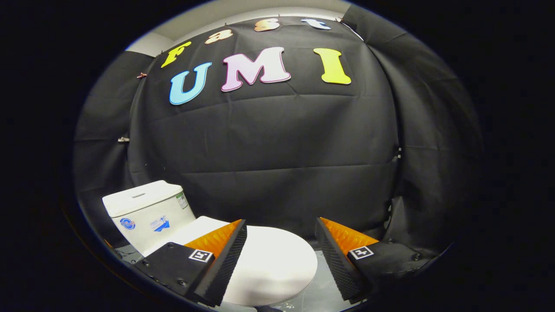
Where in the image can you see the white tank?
[145, 212]

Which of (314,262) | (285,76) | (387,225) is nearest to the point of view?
(314,262)

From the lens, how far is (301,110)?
0.601m

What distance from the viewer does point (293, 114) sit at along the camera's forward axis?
60.6cm

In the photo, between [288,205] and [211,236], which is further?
[288,205]

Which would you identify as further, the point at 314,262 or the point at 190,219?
the point at 190,219

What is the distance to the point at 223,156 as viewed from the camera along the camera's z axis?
25.48 inches

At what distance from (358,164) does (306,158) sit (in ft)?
0.854

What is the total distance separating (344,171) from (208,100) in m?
0.808

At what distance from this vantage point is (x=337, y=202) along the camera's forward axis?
0.651m

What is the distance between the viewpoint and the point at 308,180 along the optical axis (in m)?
0.642

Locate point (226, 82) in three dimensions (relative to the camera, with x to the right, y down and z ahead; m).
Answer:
(-0.289, -0.481, 0.597)

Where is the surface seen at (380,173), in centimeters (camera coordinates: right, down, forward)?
(52.0, 6.9, 61.6)

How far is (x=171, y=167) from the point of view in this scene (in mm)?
667

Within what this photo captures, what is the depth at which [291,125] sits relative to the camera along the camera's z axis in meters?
0.614

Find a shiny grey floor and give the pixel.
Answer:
(321, 286)

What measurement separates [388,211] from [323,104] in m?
0.824

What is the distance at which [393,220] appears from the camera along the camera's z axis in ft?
1.859

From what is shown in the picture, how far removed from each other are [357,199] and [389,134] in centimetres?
43.2
